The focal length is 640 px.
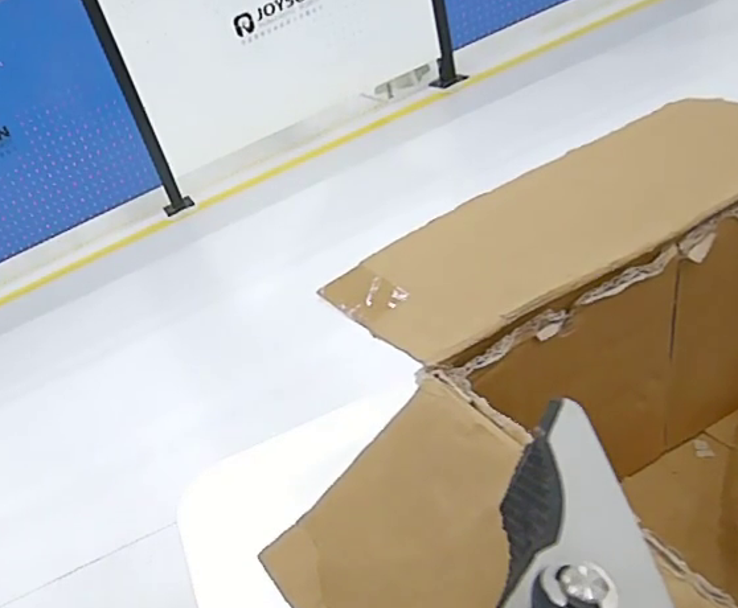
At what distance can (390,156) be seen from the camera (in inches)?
105.68

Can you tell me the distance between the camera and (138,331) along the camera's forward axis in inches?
80.54

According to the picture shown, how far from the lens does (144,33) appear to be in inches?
99.65

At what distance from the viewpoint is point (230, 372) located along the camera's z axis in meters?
1.74

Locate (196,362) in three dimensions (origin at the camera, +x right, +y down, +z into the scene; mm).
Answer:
(-501, 170, 1821)

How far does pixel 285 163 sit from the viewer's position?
9.608 ft

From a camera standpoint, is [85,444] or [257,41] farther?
[257,41]

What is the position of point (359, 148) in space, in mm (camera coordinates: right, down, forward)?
(-49, -659, 2843)

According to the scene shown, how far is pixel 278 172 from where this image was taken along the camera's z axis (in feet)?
9.40

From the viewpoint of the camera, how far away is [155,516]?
1366 millimetres

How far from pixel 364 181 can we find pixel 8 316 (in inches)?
60.41

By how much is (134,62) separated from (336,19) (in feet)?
2.92

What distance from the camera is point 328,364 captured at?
1.68m

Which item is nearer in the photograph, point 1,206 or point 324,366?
point 324,366

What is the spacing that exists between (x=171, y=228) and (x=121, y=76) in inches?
25.65

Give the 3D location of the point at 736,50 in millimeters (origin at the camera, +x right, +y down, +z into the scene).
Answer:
(1327, -922, 2700)

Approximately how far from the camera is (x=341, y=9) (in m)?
2.86

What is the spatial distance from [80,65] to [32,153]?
41.1 cm

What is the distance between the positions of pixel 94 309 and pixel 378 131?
1.47 meters

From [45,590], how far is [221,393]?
669 mm

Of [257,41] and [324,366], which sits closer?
[324,366]
